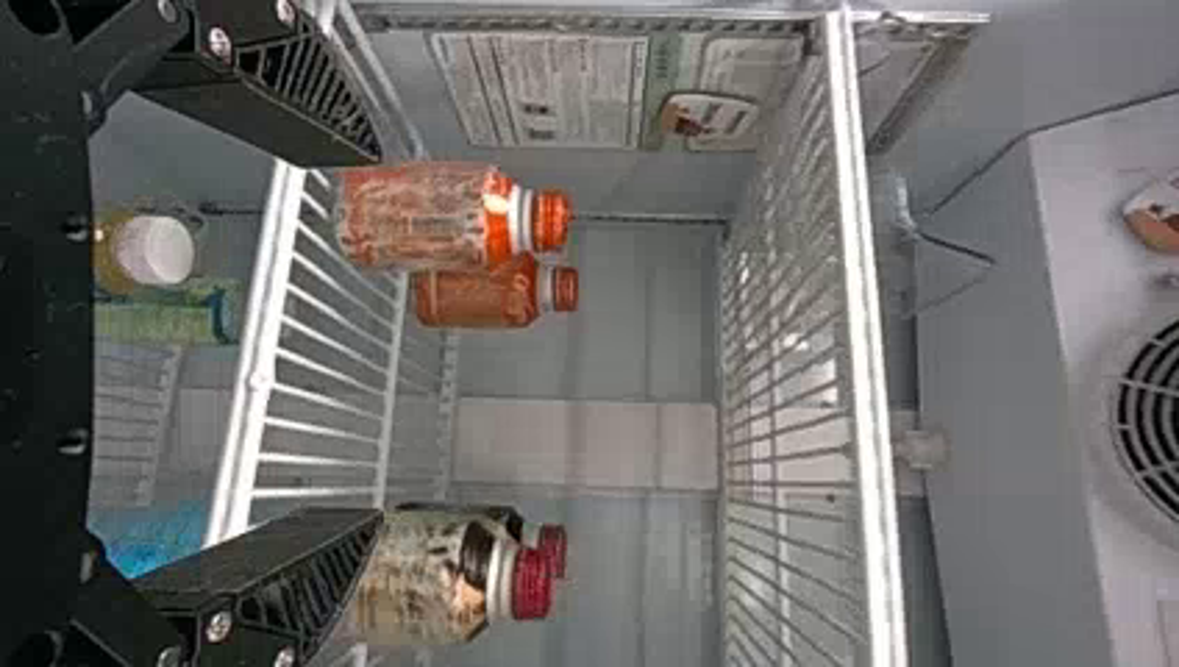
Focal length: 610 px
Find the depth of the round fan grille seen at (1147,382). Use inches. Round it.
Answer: approx. 15 inches
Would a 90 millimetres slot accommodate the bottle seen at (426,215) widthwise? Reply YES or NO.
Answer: YES
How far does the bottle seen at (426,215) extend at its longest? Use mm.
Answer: approx. 131 millimetres
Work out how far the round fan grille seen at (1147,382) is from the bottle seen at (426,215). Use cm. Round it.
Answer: approx. 45 centimetres
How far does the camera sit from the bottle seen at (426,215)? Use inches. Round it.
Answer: approx. 13 inches
